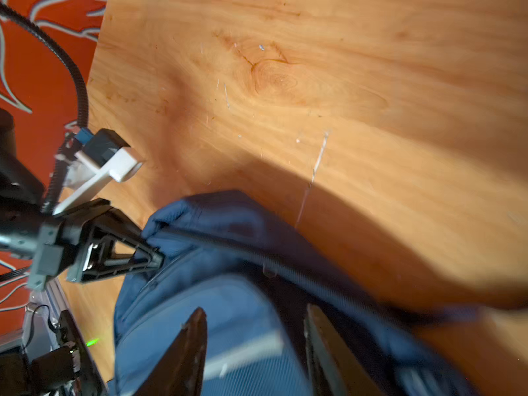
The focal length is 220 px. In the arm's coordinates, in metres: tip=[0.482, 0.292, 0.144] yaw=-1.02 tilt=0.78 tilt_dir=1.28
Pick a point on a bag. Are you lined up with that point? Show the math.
Bag: pixel (234, 275)
Going straight down, the gripper lands at: (334, 260)
Error right in the picture ≈ -0.062 m
Error up in the picture ≈ -0.005 m
Picture right, in the arm's axes = (cos(yaw), sin(yaw)) = (cos(-1.02), sin(-1.02)) = (0.523, -0.852)
Picture up, in the arm's axes = (-sin(yaw), cos(yaw)) = (0.852, 0.523)
Move = error right × picture right + error up × picture up = -0.062 × (0.523, -0.852) + (-0.005) × (0.852, 0.523) = (-0.037, 0.050) m
Goal = tip + move = (0.482, 0.292) + (-0.037, 0.050) = (0.445, 0.342) m
Length of the move = √((-0.037)² + 0.050²) = 0.062 m
Lined up (within 0.02 m)? 0.062 ≥ 0.02, so no
